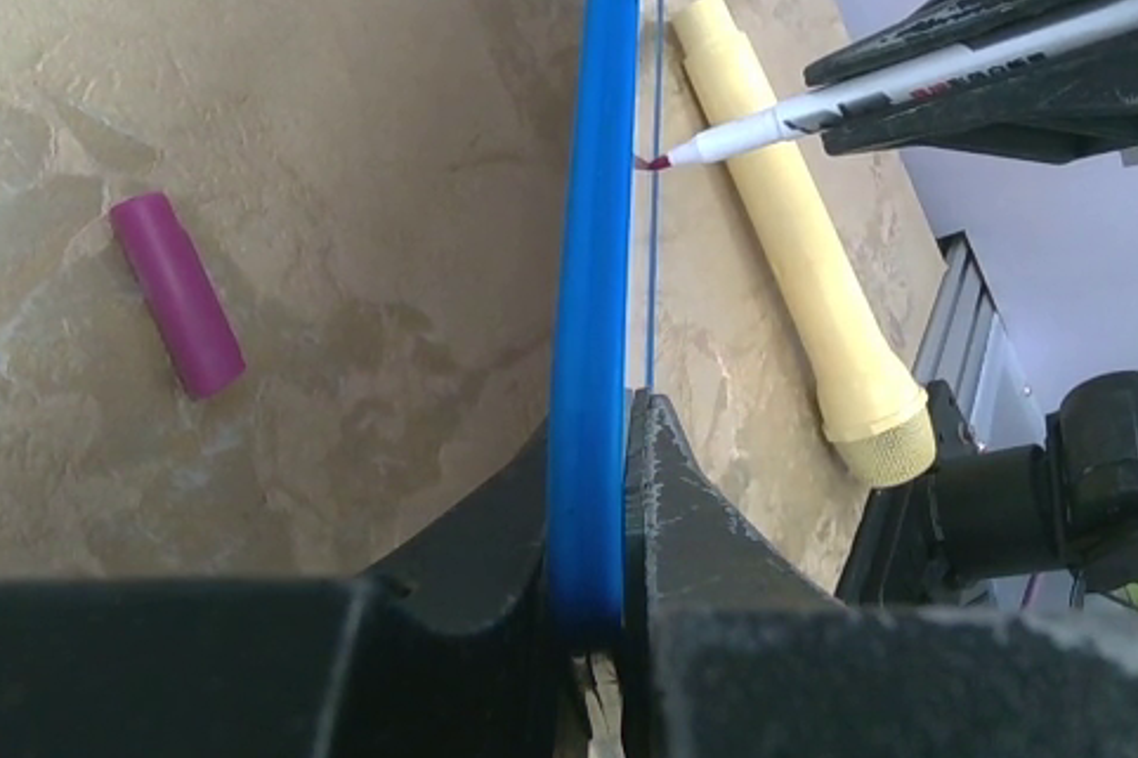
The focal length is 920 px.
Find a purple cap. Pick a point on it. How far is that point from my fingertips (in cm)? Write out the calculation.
Where the fingertips would meet: pixel (618, 417), depth ≈ 14.8 cm
Purple cap: pixel (159, 246), depth ≈ 18.1 cm
Ahead = object depth - fingertip depth = 18.1 - 14.8 = 3.3 cm
Right of the fingertips ≈ -9.3 cm
Down from the fingertips ≈ -2.8 cm
Distance = √(ahead² + right² + down²) = √(3.3² + (-9.3)² + (-2.8)²) = 10.3 cm
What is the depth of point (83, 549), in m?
0.163
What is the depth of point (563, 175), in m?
0.314
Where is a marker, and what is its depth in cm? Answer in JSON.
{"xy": [955, 67], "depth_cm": 20.5}
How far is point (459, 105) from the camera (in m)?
0.281
